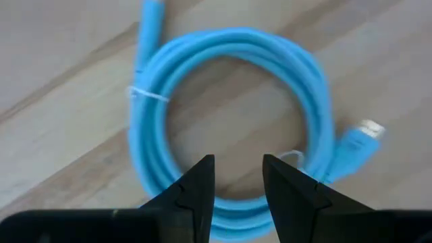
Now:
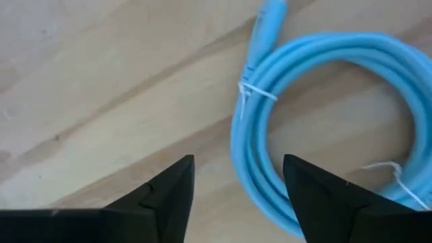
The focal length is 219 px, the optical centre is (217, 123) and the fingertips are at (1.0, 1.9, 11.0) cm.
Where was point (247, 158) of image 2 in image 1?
[149, 166]
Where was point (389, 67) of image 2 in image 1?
[269, 60]
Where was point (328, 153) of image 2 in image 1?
[237, 151]
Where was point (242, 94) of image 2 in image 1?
[131, 98]
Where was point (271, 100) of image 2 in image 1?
[162, 102]
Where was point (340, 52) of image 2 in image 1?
[219, 49]
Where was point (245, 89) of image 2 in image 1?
[132, 93]
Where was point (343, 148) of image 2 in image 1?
[250, 143]
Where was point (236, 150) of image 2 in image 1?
[135, 159]
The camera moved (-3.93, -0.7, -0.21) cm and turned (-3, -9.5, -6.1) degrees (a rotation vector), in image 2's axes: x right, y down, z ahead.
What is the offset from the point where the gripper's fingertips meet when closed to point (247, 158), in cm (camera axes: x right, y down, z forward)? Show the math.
In image 1: (149, 166)
Lens distortion: small
Without the rotation = (149, 166) rotated by (3, 9.5, 6.1) degrees = (184, 148)
Disparity in x = 184 - 247 = -63 px
Pixels from centre = 184 - 217 = -33 px
Depth = (focal length · move right - pixels from centre · move ahead) / disparity = (219 · (-3.93) - (-33) · (-0.21)) / (-63) = (-860.67 - 6.93) / (-63) = -867.6 / (-63) = 13.8 cm
Right of the camera = (x - centre x) · depth / focal length = (247 - 217) · 13.8 / 219 = 1.9 cm
Down from the camera = (y - centre y) · depth / focal length = (158 - 123) · 13.8 / 219 = 2.2 cm
From the fingertips = (right, down, depth) - fingertips = (1.9, 2.2, 13.8) - (1.0, 1.9, 11.0) = (0.9, 0.3, 2.8) cm
Between the fingers? no
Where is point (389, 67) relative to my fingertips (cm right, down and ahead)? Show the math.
In image 1: (269, 60)
Lens distortion: small
Without the rotation = (269, 60) rotated by (3, 9.5, 6.1) degrees = (318, 52)
Disparity in x = 318 - 389 = -71 px
Pixels from centre = 318 - 217 = 101 px
Depth = (focal length · move right - pixels from centre · move ahead) / disparity = (219 · (-3.93) - 101 · (-0.21)) / (-71) = (-860.67 - (-21.21)) / (-71) = -839.46 / (-71) = 11.8 cm
Right of the camera ≈ 9.4 cm
Down from the camera ≈ -3.1 cm
From the fingertips = (right, down, depth) - fingertips = (9.4, -3.1, 11.8) - (1.0, 1.9, 11.0) = (8.4, -5.0, 0.8) cm
Between the fingers? no
